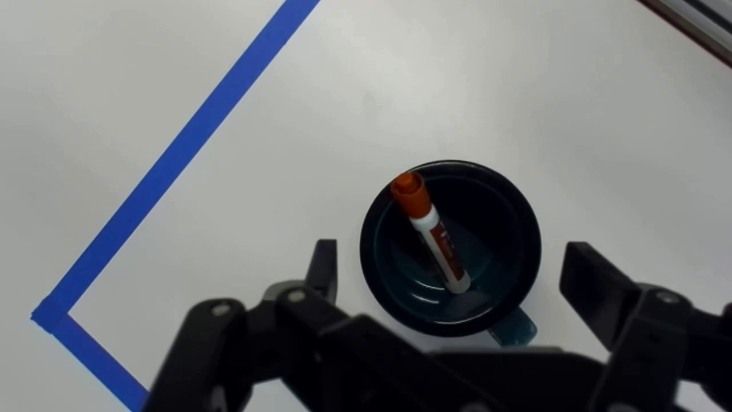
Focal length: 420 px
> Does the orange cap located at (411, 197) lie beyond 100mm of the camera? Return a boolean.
True
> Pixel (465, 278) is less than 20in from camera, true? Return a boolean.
True
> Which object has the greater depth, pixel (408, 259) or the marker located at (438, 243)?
Pixel (408, 259) is more distant.
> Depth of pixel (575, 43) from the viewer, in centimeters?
Roughly 32.2cm from the viewpoint.
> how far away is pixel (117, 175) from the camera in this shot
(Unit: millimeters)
Its depth is about 362mm.
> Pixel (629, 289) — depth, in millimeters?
Pixel (629, 289) sits about 125mm away.
